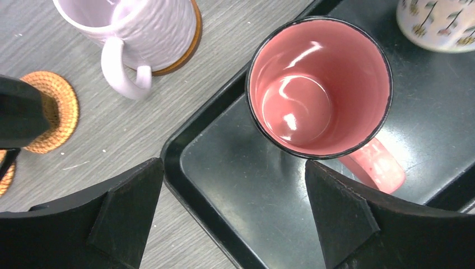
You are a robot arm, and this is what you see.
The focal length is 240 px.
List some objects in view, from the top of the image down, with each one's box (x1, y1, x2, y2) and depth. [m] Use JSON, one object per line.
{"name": "black tray", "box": [161, 0, 475, 269], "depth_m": 0.264}
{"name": "white patterned cup", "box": [53, 0, 197, 100], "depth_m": 0.202}
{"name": "white patterned cup", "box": [397, 0, 475, 53], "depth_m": 0.189}
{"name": "brown wooden coaster", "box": [152, 0, 202, 76], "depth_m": 0.264}
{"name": "woven coaster", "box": [21, 71, 79, 154], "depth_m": 0.286}
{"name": "black mug", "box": [0, 75, 50, 180], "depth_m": 0.235}

